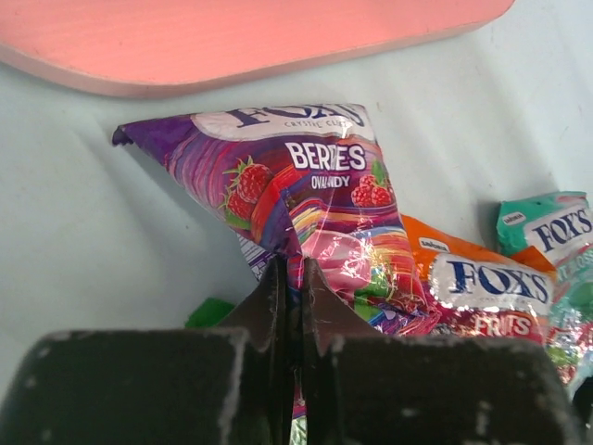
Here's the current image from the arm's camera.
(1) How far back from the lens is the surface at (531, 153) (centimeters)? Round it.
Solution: 32
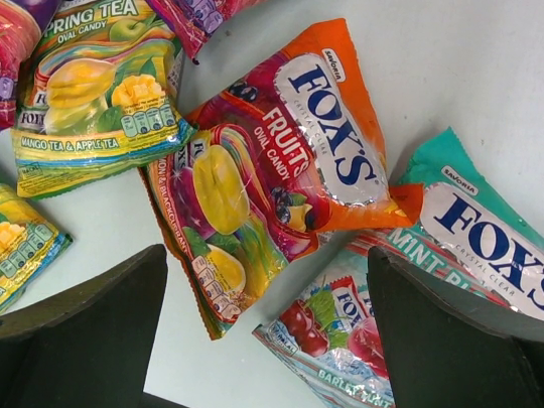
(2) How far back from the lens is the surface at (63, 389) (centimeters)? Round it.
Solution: 7
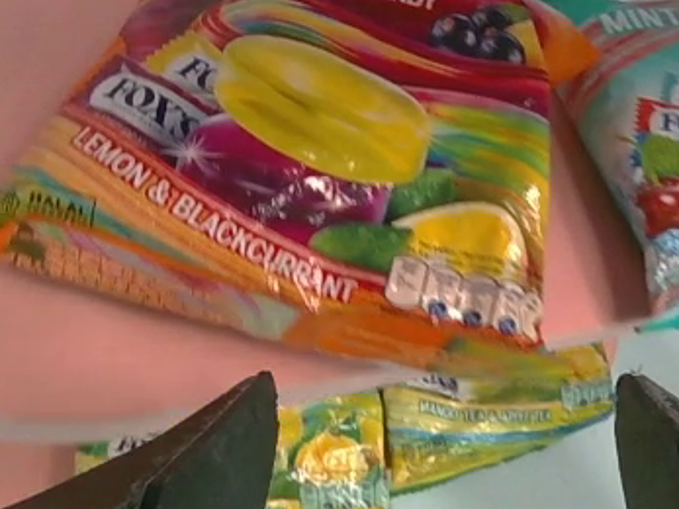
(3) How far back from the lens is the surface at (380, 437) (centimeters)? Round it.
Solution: 33
